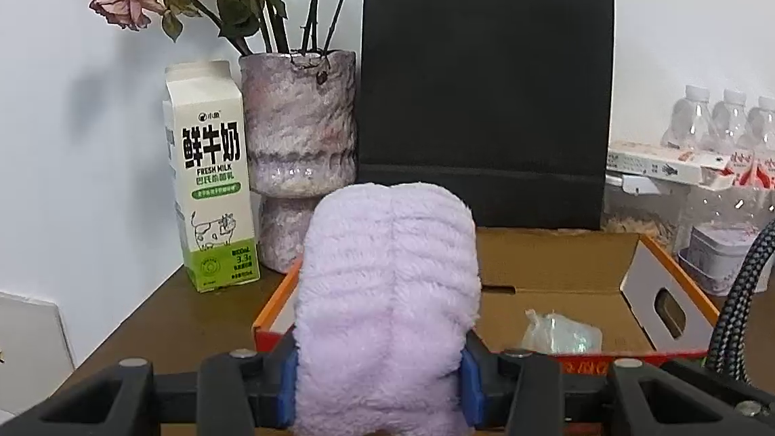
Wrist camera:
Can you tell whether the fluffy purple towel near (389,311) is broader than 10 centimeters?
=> No
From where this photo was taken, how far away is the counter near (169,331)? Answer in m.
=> 0.427 meters
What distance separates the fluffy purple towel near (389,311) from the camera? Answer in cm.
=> 12.4 centimeters
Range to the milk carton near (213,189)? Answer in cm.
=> 48.5 centimeters
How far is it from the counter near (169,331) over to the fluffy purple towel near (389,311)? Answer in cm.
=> 37.3 centimeters
